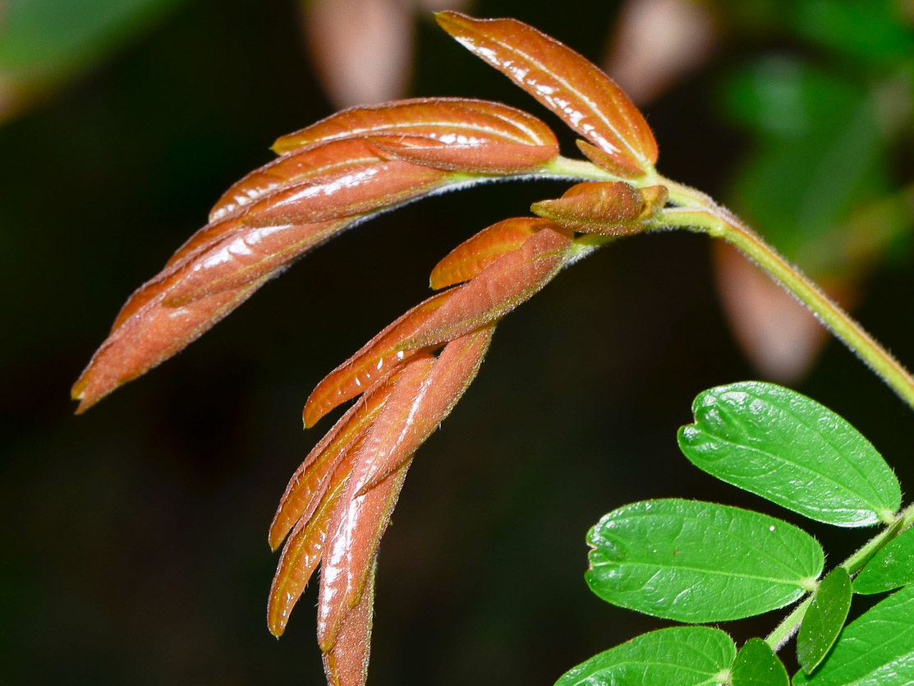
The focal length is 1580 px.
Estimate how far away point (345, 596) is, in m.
0.12
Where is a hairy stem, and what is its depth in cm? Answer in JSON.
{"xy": [849, 565], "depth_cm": 12.6}
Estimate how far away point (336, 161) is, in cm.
12.8
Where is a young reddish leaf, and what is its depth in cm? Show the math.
Pixel: (440, 134)
Edges: (277, 140), (556, 140)
Apparent span = 556 - 277 = 279 px
Physical span: about 2.3 cm
Distance = focal length * physical span / apparent span = 1580 * 2.3 / 279 = 13.0 cm
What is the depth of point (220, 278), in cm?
12.6
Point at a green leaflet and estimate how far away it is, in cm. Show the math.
Pixel: (699, 559)
Edges: (589, 555), (820, 566)
Apparent span = sqrt((820 - 589)^2 + (566 - 555)^2) = 231 px
Physical span: about 1.9 cm
Distance = focal length * physical span / apparent span = 1580 * 1.9 / 231 = 13.0 cm
